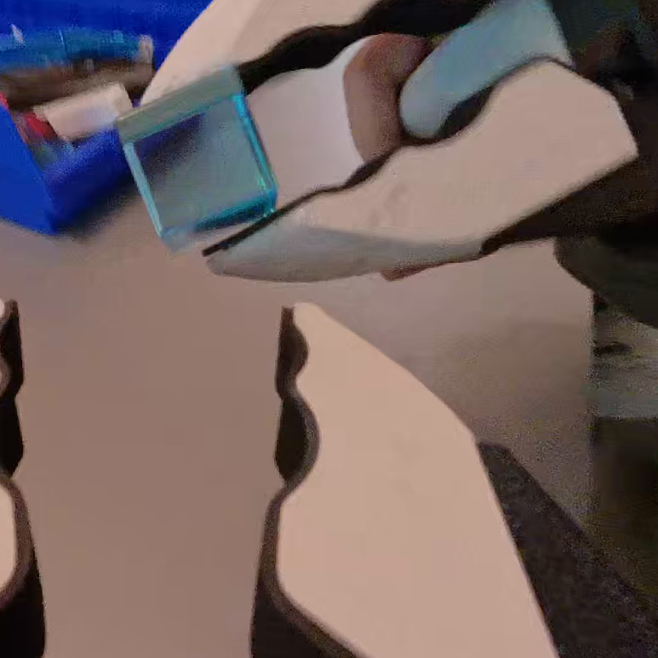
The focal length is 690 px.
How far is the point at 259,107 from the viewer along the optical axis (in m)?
0.572

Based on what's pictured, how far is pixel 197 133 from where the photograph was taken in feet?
0.429

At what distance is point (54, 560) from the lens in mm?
272

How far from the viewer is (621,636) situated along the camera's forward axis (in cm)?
7.5

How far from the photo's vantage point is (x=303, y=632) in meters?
0.069

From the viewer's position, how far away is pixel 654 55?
170 mm

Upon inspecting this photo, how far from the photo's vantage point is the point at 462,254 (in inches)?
6.17

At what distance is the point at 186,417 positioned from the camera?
1.099ft
